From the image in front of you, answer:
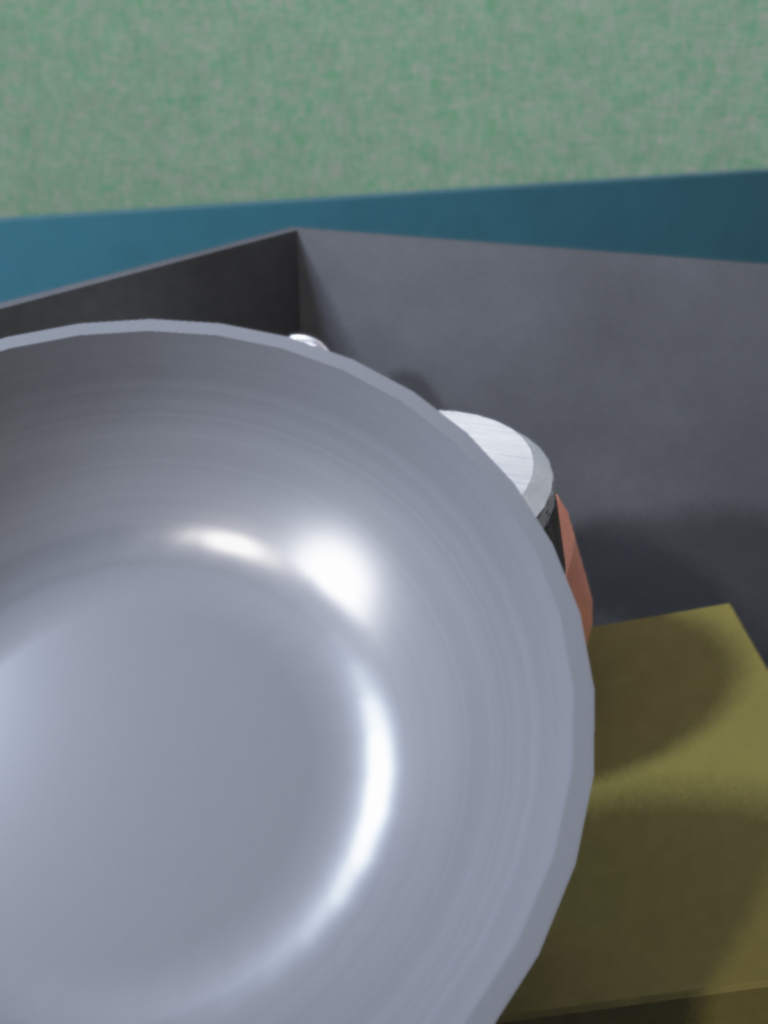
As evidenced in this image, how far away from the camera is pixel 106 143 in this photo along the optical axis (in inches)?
162.15

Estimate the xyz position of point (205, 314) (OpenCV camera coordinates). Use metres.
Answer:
(-0.062, -0.069, 0.418)

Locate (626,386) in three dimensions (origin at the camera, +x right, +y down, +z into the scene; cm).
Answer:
(8.4, -4.4, 41.8)

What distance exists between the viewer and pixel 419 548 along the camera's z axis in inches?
8.16

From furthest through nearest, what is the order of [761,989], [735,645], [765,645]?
[765,645] → [735,645] → [761,989]

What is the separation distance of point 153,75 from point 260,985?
4142 millimetres

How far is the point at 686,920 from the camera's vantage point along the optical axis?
0.739ft

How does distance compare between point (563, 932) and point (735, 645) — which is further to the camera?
point (735, 645)

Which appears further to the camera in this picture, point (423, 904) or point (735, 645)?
point (735, 645)

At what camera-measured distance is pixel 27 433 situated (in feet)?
0.72

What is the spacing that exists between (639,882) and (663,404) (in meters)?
0.21

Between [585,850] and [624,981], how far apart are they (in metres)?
0.04

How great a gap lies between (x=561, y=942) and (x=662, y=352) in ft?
0.77

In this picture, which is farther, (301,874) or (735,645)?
(735,645)

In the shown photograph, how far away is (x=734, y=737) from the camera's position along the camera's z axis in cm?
28.4

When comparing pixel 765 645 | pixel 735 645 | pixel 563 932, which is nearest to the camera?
pixel 563 932

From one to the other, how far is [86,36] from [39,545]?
165.64 inches

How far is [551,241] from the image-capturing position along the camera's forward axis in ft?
3.17

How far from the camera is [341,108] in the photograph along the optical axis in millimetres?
3762

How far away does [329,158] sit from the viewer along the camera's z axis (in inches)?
150.98

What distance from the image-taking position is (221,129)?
3940mm

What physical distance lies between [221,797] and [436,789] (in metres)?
0.04

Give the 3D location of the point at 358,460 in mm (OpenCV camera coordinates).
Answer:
(-5, -9, 214)
